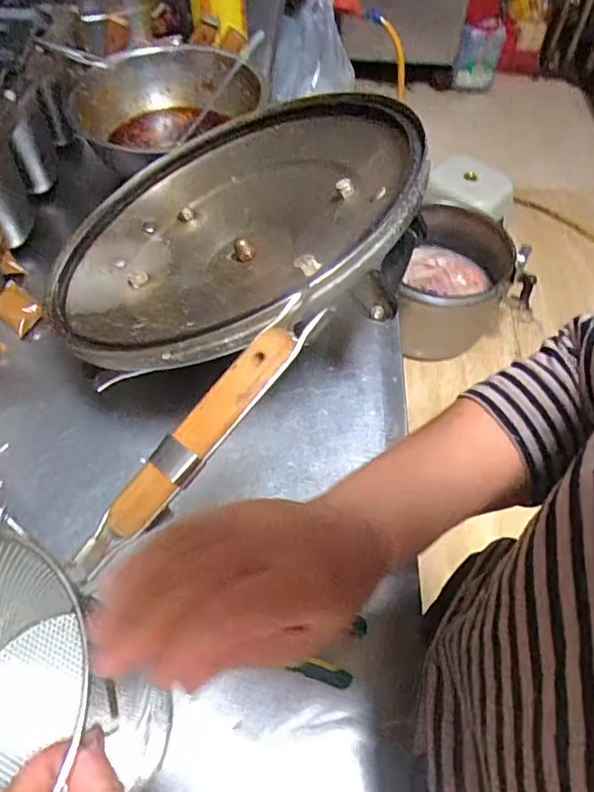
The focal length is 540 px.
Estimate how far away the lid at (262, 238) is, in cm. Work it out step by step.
Opposite edges: (49, 318), (427, 139)
Real size ≈ 40.9 cm
Size in the image = √((427 − 49)² + (318 − 139)²) = 418 px
Distance = focal length × real size / size in the image = 540 × 40.9 / 418 = 52.8 cm
